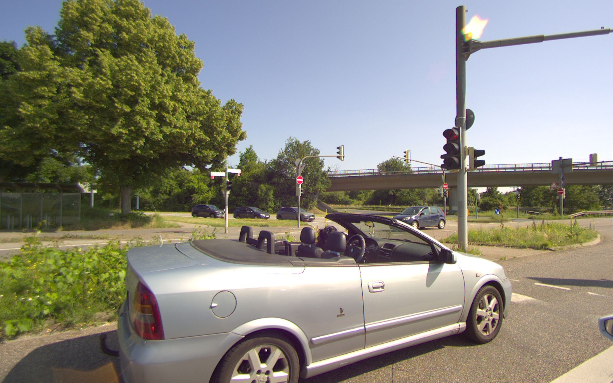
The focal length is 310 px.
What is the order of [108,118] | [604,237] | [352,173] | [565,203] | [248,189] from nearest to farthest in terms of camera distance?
[604,237] < [108,118] < [248,189] < [352,173] < [565,203]

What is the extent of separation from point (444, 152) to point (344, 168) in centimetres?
4663

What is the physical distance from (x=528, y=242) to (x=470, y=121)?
170 inches

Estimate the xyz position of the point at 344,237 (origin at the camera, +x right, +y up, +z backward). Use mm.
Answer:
(490, -590, -4386)

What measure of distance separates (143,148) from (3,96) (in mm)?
9506

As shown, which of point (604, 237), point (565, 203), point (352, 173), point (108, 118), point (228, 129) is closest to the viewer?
point (604, 237)

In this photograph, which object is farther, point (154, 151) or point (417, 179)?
point (417, 179)

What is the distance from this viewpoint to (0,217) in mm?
18483

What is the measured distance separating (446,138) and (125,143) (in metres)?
16.0

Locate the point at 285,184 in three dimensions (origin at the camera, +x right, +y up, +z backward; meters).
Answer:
(-3.74, 1.43, -51.44)

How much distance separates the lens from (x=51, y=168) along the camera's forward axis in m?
29.4

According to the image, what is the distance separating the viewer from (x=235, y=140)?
21339mm

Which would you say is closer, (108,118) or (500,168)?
(108,118)

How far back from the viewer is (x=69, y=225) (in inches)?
717

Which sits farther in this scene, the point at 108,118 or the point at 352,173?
the point at 352,173

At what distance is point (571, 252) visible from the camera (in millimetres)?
8631

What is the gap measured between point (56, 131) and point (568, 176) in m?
67.3

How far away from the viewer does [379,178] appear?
57.3m

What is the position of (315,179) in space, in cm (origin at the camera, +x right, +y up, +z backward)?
(103, 209, -4850)

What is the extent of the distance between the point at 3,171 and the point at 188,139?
16094 mm

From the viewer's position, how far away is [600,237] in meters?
12.1

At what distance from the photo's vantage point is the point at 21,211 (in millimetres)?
21142

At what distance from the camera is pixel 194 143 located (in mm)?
19456
